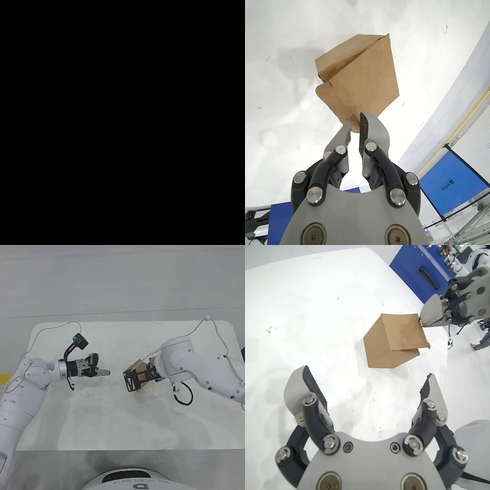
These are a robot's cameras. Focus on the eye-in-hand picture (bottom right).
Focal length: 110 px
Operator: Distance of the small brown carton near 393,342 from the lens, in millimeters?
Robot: 192 mm from the camera.
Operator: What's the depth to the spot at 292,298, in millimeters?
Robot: 221 mm from the camera.
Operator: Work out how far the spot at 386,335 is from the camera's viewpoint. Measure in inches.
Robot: Looks like 7.6 in.
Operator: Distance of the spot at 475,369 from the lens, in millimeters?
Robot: 2715 mm or so.
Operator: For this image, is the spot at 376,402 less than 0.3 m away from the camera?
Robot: yes
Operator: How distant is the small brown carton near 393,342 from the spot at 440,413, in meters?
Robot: About 0.140 m, straight-line.
